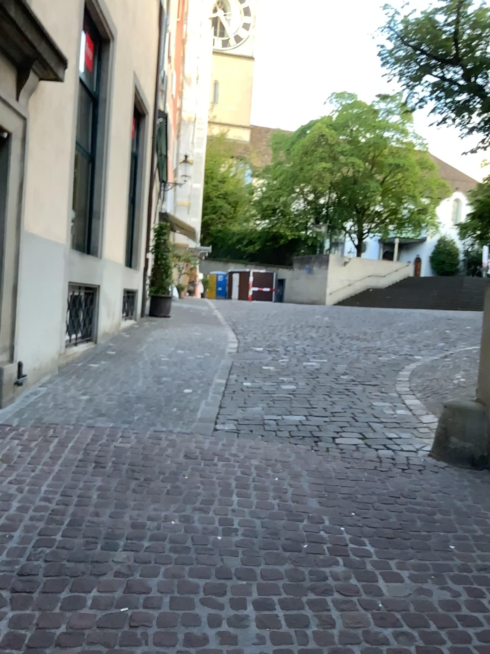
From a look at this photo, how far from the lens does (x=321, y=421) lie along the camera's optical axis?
487cm

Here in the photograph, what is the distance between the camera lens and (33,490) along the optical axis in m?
3.19

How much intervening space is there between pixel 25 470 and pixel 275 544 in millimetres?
1719

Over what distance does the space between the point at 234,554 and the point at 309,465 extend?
1.40 m

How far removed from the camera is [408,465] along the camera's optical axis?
4.02 meters

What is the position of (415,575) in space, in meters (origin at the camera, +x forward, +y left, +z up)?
(2.55, -0.80, -1.19)

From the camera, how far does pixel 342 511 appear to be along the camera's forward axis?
3.20m

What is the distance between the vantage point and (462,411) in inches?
158

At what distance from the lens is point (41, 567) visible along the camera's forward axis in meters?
2.43

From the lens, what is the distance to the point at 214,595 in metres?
2.30

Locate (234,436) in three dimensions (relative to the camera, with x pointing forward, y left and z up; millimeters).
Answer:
(4500, 76, -964)

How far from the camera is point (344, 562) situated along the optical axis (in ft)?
8.62

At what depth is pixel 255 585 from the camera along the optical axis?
94.1 inches

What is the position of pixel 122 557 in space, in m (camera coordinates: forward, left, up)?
(2.55, 0.57, -1.11)

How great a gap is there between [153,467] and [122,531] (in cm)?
89

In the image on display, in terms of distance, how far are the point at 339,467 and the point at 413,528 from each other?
945 millimetres
